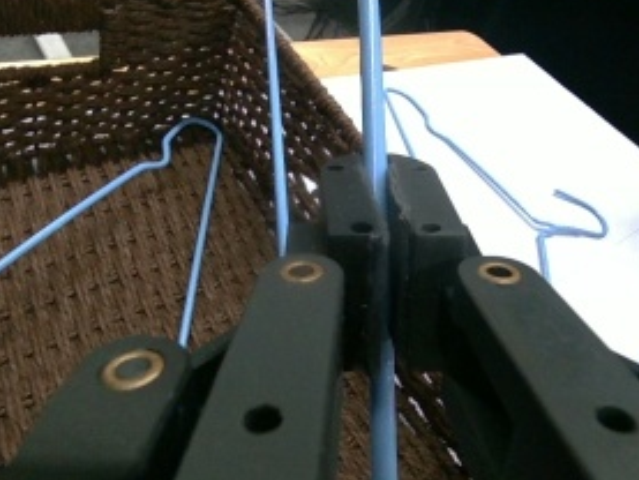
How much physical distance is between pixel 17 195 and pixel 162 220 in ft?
0.28

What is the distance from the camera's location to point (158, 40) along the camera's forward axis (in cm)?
32.8

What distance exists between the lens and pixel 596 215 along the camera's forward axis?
499mm

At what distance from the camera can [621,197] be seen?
539 mm

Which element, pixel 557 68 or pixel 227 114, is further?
pixel 557 68

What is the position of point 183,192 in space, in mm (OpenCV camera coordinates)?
(-95, -33, 357)

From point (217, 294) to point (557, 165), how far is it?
1.370ft

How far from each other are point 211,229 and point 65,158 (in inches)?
4.35

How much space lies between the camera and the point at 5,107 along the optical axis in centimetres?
30.3

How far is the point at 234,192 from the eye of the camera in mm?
371

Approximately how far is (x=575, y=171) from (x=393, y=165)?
510mm

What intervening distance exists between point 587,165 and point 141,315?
0.51m

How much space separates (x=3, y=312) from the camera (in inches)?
10.52

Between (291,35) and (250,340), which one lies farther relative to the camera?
(291,35)

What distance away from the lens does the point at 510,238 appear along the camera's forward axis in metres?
0.44

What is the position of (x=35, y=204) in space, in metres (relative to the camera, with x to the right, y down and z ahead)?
(-0.175, -0.022, 0.316)

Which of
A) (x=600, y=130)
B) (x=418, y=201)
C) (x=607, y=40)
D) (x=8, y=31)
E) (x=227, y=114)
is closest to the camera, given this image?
(x=418, y=201)

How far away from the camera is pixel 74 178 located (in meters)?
0.34

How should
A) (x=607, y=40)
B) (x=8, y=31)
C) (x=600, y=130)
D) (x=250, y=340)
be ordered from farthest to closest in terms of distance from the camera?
(x=607, y=40) → (x=600, y=130) → (x=8, y=31) → (x=250, y=340)

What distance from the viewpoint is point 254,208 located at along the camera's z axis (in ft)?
1.21

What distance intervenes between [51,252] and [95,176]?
6.7 cm

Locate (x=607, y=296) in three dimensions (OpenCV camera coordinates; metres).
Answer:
(0.250, 0.049, 0.422)
